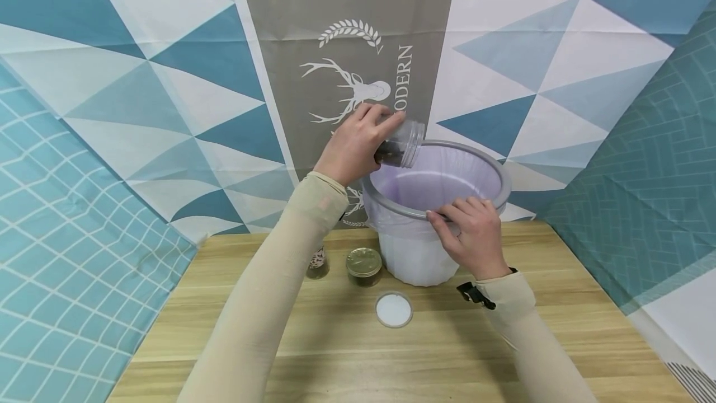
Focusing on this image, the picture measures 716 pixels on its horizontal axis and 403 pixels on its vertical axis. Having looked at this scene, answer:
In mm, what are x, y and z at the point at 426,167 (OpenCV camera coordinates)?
(146, -88, 608)

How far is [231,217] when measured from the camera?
70.9 cm

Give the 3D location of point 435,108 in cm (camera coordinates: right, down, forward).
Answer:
(14.5, -20.9, 52.7)

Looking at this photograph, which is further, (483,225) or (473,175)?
(473,175)

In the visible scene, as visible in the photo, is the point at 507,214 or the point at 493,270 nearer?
the point at 493,270

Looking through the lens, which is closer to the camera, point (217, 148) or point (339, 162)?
point (339, 162)

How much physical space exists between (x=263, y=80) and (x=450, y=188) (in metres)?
0.44

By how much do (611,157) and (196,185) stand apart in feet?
3.02

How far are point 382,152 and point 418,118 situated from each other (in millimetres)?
202

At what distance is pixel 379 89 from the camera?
0.47 meters

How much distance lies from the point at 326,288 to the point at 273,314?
0.33 metres

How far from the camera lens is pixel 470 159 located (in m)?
0.54

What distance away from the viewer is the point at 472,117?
1.764ft

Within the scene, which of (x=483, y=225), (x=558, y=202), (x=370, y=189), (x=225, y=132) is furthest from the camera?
(x=558, y=202)

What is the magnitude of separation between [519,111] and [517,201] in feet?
1.14

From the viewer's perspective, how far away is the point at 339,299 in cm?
58.5

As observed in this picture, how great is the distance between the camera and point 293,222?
1.023ft

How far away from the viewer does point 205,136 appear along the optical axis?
0.52 m

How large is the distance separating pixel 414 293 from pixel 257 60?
59.1cm

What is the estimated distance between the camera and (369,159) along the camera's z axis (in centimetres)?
36.6

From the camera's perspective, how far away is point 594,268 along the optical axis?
1.994ft

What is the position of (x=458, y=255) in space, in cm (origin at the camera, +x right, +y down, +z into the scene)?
(13.2, 8.4, 36.3)

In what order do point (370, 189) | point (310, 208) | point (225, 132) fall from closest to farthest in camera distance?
point (310, 208)
point (370, 189)
point (225, 132)
